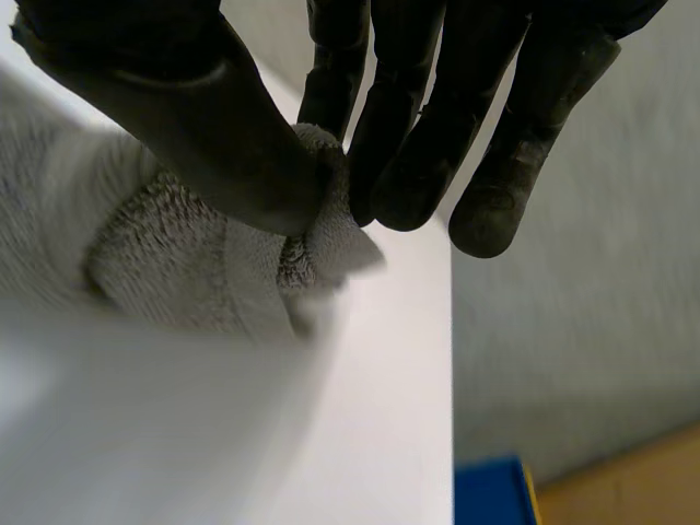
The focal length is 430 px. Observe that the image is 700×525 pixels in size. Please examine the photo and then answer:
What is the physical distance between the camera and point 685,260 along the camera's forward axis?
23.43 inches

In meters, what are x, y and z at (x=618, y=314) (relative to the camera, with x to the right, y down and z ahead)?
(0.418, 0.086, 0.657)

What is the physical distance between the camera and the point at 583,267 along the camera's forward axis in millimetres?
629

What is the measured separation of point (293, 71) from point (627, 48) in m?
0.40

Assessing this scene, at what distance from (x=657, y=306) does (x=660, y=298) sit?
0.052 feet

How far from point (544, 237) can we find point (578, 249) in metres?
0.05

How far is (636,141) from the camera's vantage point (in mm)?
534

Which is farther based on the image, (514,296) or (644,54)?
(514,296)

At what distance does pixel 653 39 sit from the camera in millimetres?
480

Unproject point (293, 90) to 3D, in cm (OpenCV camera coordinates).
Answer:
(-7.1, -22.9, 58.4)

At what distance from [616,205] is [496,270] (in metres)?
0.18

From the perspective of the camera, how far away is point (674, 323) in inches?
25.42

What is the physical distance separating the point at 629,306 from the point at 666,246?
0.11 m

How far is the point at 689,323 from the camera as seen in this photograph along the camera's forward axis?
64.1cm

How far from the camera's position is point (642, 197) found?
565 millimetres

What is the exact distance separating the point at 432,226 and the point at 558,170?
183mm

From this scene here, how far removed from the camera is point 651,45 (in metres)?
0.48

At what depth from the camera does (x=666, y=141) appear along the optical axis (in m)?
0.53

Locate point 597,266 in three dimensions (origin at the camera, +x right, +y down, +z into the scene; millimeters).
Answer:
(366, 11, 624)
